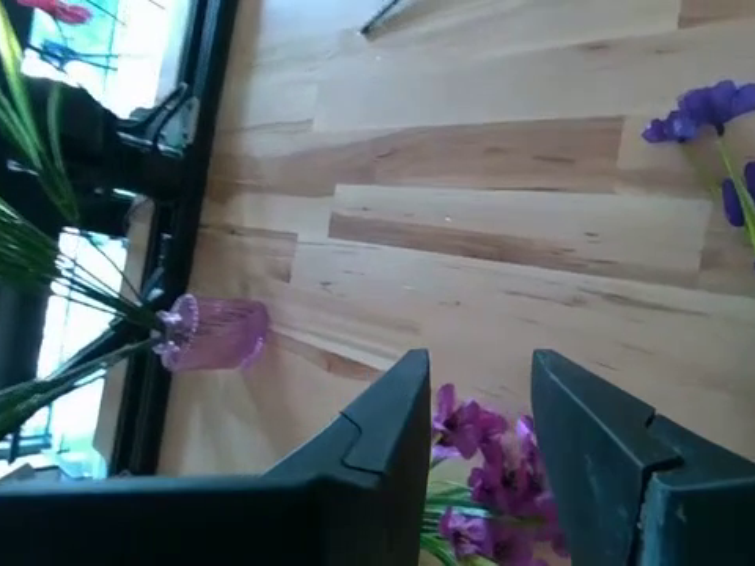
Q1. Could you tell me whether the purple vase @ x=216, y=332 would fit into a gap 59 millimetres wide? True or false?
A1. False.

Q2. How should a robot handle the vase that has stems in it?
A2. Grip it gently around its body and keep it upright and steady so that it doesn't tip or drop its stems.

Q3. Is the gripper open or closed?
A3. The gripper is open, with a gap between its two fingers.

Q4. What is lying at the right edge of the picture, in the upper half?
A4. It is a purple flower with a green stem.

